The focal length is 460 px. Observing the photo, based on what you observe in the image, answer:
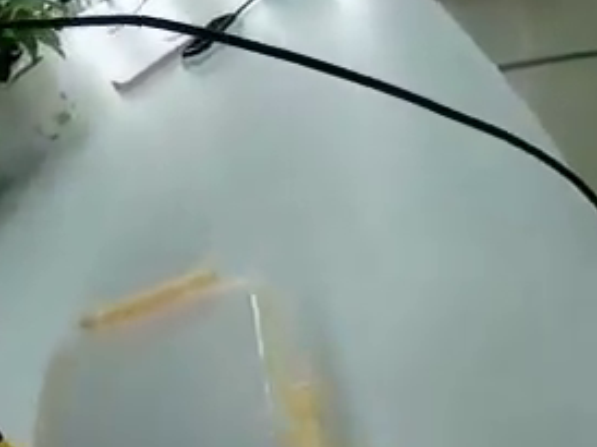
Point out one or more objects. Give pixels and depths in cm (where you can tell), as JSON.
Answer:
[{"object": "potted plant", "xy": [3, 22]}, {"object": "white table", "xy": [439, 251], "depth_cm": 23.5}, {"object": "black cable", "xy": [401, 94]}]

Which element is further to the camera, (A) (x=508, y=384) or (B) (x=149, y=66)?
(B) (x=149, y=66)

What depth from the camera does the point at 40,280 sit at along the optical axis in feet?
1.141

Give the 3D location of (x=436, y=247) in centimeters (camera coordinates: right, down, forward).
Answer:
(7.3, 1.1, 23.7)

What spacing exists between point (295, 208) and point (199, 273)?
7.3 cm

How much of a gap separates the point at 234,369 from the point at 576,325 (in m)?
0.170

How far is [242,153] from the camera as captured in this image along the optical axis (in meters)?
0.361

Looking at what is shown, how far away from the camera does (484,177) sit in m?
0.260

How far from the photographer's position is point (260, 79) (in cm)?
44.9

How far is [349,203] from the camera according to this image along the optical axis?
28.1 centimetres

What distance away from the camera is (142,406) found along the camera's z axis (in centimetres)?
22.5

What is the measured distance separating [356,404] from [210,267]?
0.134m

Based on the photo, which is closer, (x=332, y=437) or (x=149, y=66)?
(x=332, y=437)

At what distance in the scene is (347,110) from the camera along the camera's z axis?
35.6 centimetres

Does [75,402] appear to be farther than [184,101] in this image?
No

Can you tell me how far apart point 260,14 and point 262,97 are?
26.6 cm

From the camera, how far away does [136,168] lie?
0.413 m

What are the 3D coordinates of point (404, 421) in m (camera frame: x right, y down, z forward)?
(0.046, 0.082, 0.179)
